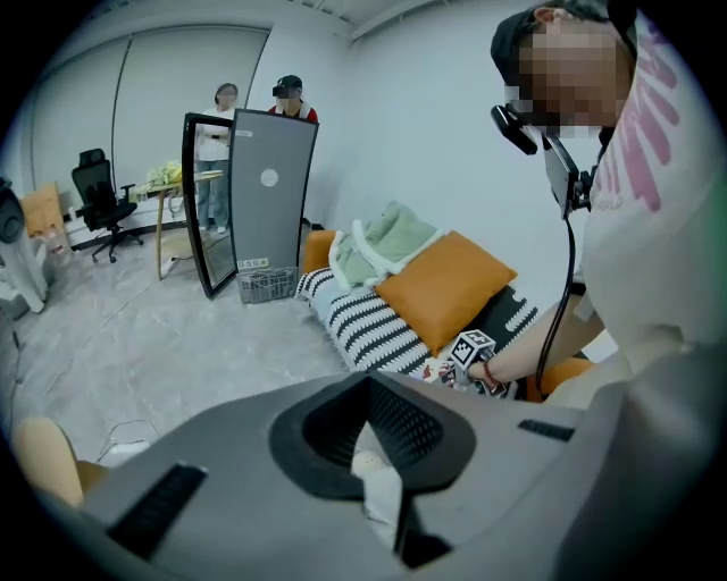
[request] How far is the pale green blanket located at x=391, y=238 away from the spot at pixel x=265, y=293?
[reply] 0.738 metres
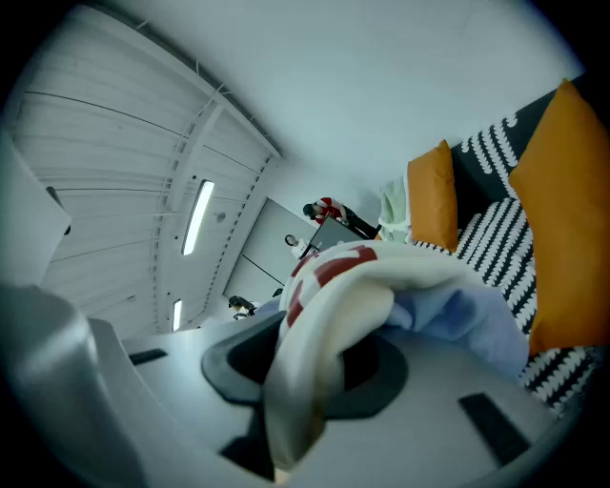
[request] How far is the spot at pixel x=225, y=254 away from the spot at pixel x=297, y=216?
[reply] 1.541 metres
